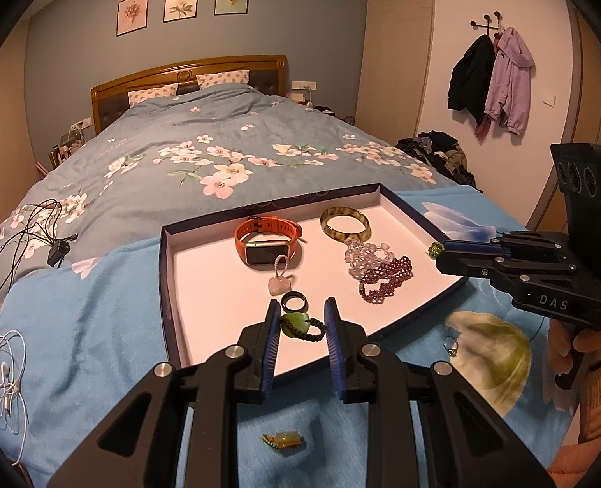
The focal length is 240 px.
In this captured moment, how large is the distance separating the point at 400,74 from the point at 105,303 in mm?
2401

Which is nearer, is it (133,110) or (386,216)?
(386,216)

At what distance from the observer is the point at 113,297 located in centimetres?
18.4

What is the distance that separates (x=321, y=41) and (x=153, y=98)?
1.642 m

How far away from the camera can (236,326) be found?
185mm

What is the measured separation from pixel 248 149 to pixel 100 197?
504 millimetres

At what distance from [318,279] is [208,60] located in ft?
7.153

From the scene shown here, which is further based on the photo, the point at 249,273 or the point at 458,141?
the point at 458,141

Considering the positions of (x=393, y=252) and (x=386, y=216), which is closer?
(x=393, y=252)

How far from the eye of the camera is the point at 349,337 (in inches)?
3.56

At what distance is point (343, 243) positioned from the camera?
27.3 cm

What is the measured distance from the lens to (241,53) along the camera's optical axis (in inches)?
62.41

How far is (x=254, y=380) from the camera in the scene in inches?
2.74

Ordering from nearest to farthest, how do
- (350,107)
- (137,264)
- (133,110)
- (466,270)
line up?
(466,270), (137,264), (133,110), (350,107)

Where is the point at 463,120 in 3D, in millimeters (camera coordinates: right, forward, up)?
(1175, 1260, 897)

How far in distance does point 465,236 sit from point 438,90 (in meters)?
1.795

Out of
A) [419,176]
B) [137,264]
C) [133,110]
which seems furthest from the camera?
[133,110]

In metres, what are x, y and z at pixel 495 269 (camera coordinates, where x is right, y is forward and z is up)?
(0.127, 0.117, -0.016)

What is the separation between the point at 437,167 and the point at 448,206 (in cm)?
125.6

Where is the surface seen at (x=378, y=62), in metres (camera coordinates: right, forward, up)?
(0.772, 1.778, 1.808)

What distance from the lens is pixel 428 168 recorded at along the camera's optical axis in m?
0.760

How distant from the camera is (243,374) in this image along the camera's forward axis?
7.2 cm

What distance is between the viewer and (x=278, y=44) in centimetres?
163.2
